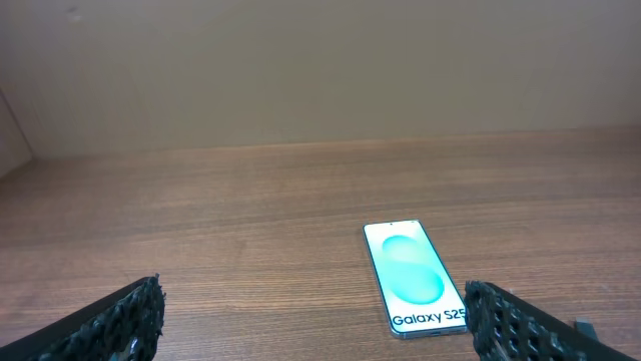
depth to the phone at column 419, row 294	29.9 centimetres
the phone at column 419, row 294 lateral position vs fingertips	right by 9.1 centimetres
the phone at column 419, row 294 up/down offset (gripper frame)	down by 15.3 centimetres
